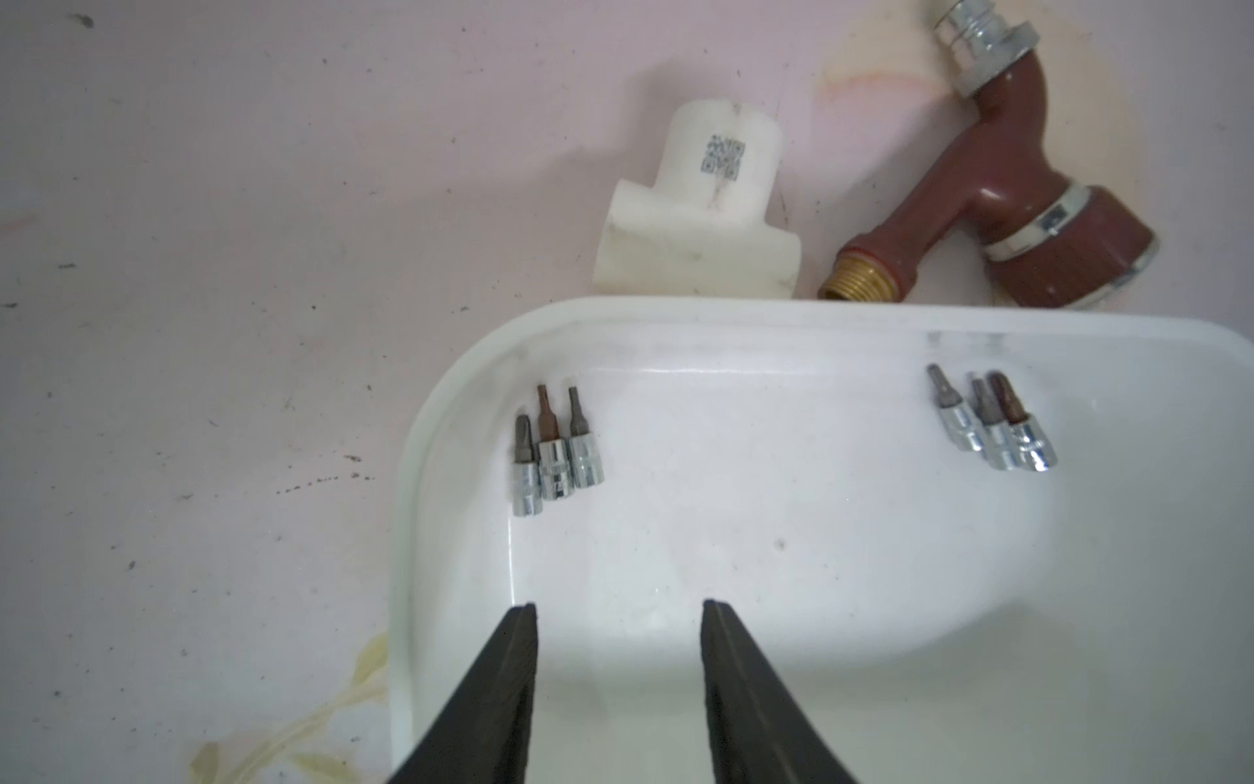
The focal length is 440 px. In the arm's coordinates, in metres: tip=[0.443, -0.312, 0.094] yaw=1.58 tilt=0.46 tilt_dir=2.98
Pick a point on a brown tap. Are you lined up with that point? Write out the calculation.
Brown tap: pixel (1068, 243)
Spot straight below the gripper: (604, 521)
Offset right in the picture ≈ 0.151 m
Offset up in the picture ≈ 0.091 m
Picture right, in the arm's axes = (cos(yaw), sin(yaw)) = (cos(1.58), sin(1.58)) = (-0.009, 1.000)
Picture up, in the arm's axes = (-sin(yaw), cos(yaw)) = (-1.000, -0.009)
Move = offset right × picture right + offset up × picture up = 0.151 × (-0.009, 1.000) + 0.091 × (-1.000, -0.009) = (-0.092, 0.150) m
Goal = tip + move = (0.443, -0.312) + (-0.092, 0.150) = (0.351, -0.162) m
Length of the move = √((-0.092)² + 0.150²) = 0.176 m
Lined up (within 0.02 m)? 0.176 ≥ 0.02, so no
